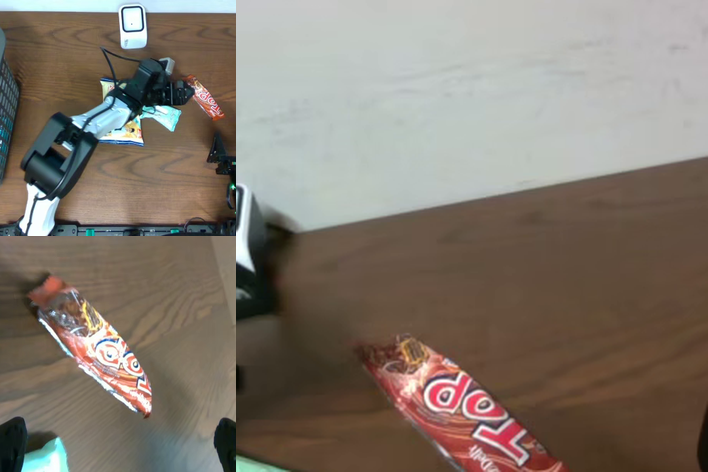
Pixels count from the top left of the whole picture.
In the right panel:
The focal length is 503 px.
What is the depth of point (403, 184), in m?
0.581
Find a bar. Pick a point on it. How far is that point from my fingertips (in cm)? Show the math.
Where the fingertips would meet: pixel (431, 459), depth ≈ 9.5 cm
Bar: pixel (468, 420), depth ≈ 29.1 cm
Ahead = object depth - fingertip depth = 29.1 - 9.5 = 19.6 cm
Right of the fingertips ≈ 2.1 cm
Down from the fingertips ≈ 4.9 cm
Total distance = √(ahead² + right² + down²) = √(19.6² + 2.1² + 4.9²) = 20.3 cm
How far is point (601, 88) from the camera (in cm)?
52.4
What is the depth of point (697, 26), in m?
0.492
